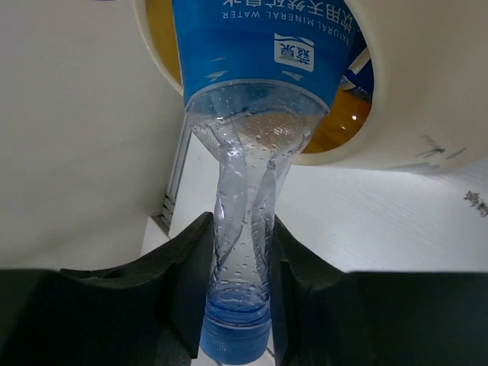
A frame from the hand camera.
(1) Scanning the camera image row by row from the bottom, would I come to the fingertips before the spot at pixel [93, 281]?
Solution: No.
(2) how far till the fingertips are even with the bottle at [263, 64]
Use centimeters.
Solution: Looks like 2.1 cm.
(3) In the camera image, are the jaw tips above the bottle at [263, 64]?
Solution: No.
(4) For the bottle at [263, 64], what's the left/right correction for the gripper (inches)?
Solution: 0.4 in right, approximately.
